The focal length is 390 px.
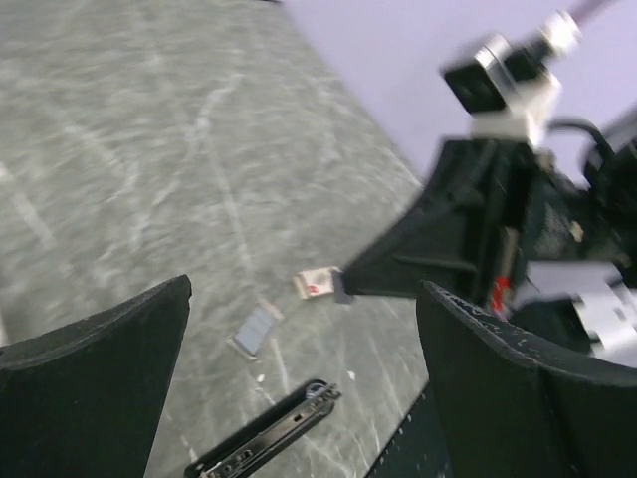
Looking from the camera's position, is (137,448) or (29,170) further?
(29,170)

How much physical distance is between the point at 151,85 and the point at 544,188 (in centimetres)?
46.7

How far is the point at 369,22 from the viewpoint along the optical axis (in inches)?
29.23

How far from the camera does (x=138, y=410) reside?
10.8 centimetres

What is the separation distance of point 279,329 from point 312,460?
0.410ft

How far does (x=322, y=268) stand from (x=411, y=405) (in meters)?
0.186

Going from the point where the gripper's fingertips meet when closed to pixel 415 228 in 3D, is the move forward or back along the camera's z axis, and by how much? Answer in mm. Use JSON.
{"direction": "forward", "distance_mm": 81}

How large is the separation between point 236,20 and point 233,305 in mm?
551

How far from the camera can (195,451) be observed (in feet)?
1.000

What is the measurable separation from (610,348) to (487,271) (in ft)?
0.916

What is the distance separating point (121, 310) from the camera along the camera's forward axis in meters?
0.108

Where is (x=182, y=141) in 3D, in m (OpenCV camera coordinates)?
(-0.163, -0.121, 0.471)

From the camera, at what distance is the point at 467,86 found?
0.251m

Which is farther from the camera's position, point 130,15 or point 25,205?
point 130,15

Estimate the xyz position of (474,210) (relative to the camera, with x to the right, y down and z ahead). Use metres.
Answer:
(0.094, -0.018, 0.232)

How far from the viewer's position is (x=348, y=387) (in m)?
0.410

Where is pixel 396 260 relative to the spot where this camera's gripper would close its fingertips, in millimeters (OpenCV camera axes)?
(54, -6, 86)

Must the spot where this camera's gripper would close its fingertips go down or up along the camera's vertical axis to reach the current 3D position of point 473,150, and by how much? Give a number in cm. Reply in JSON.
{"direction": "up", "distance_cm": 7.1}

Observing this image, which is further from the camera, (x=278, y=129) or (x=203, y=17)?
(x=203, y=17)

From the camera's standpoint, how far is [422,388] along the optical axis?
462 mm

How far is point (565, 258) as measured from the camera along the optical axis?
0.816 feet

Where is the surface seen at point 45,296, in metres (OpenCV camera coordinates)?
(-0.217, 0.044, 0.307)

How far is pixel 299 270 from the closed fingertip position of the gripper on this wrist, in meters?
0.312

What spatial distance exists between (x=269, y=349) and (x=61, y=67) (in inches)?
15.33

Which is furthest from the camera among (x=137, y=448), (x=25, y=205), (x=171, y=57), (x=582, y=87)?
(x=582, y=87)

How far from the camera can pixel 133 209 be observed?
0.388m

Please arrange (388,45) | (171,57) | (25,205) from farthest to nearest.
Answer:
1. (388,45)
2. (171,57)
3. (25,205)
